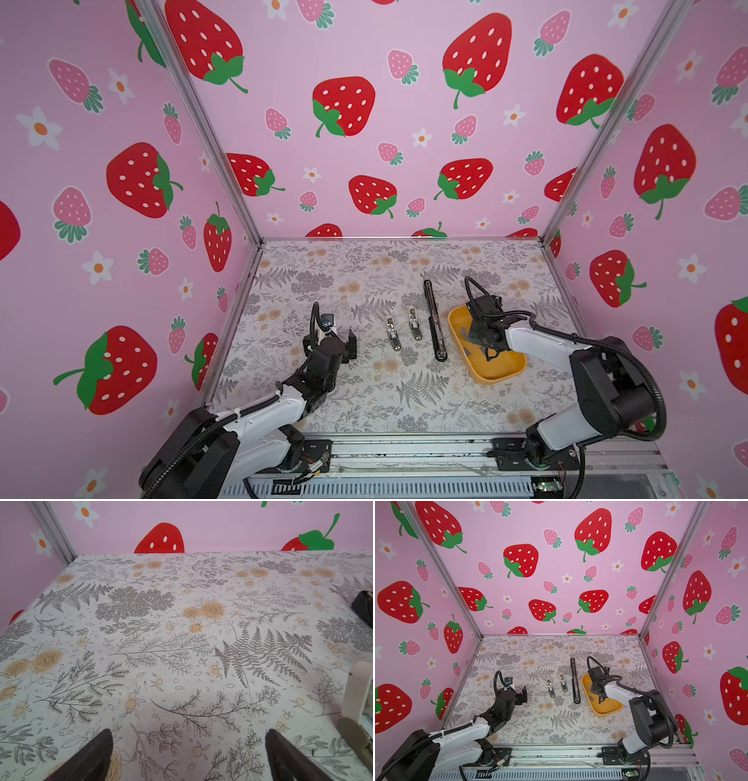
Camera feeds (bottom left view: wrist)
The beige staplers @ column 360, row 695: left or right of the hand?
right
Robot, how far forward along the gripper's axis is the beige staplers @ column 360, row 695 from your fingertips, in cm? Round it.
approx. 5 centimetres
